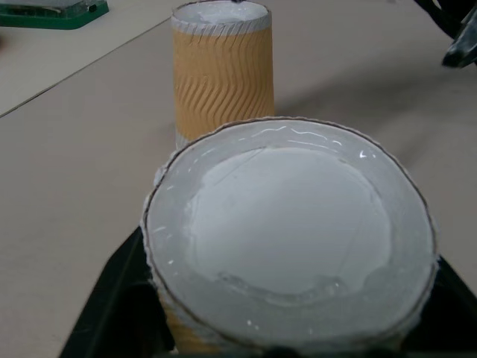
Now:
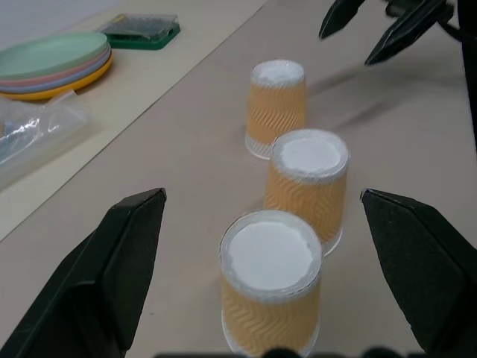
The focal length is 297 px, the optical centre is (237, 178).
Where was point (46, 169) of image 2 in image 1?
out of view
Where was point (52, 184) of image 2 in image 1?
out of view
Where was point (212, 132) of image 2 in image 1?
[125, 131]
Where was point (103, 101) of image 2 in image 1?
out of view
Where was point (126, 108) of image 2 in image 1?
out of view
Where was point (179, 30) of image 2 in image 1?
[106, 10]
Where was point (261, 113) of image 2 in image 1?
[193, 88]
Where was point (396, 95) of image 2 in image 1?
[397, 79]
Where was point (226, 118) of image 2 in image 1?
[152, 110]
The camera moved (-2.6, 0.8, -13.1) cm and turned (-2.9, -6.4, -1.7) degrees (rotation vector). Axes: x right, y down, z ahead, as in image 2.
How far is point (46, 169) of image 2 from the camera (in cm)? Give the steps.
Match in image 1: out of view, so can't triangulate
Depth by eye ~ 32.3 cm
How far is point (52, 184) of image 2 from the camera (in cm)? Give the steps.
Match in image 1: out of view, so can't triangulate
Depth by eye ~ 30.6 cm
